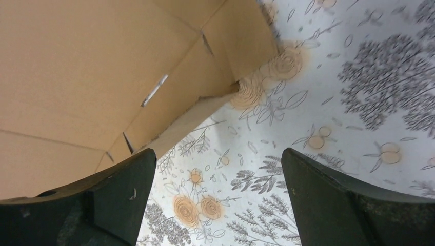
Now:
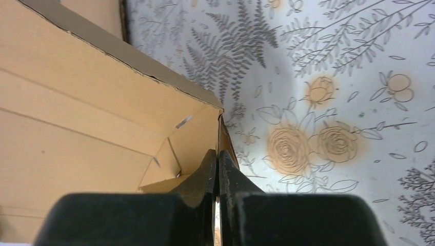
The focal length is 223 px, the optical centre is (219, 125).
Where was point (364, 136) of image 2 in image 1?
[305, 47]
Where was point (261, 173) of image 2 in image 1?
[221, 118]
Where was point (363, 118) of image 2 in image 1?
[302, 31]
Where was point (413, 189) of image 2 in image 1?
[349, 79]
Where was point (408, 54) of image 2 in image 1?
out of view
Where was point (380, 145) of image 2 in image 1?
[319, 51]
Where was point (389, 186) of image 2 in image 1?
[332, 84]
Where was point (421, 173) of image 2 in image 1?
[353, 64]
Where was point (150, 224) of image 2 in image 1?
on the gripper
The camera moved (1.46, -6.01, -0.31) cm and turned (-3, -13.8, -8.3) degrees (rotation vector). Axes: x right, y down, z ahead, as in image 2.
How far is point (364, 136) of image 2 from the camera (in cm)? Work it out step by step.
In image 1: (305, 47)
Lens distortion: small
With the camera's turn undone = (305, 47) rotated by (3, 13.8, 8.3) degrees = (391, 41)
Parallax in y = 41 − 136 = -95 px
Pixels from centre = 41 − 125 = -84 px
Depth = (focal length × move down − pixels from centre × move ahead) ÷ parallax = (223 × (-6.01) − (-84) × (-0.31)) ÷ (-95) = (-1340.23 − 26.04) ÷ (-95) = -1366.27 ÷ (-95) = 14.4 cm
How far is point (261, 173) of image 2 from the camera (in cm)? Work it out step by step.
In image 1: (221, 118)
Lens distortion: small
With the camera's turn undone = (221, 118) rotated by (3, 13.8, 8.3) degrees = (278, 110)
Parallax in y = 110 − 173 = -63 px
Pixels from centre = 110 − 125 = -15 px
Depth = (focal length × move down − pixels from centre × move ahead) ÷ parallax = (223 × (-6.01) − (-15) × (-0.31)) ÷ (-63) = (-1340.23 − 4.65) ÷ (-63) = -1344.88 ÷ (-63) = 21.3 cm
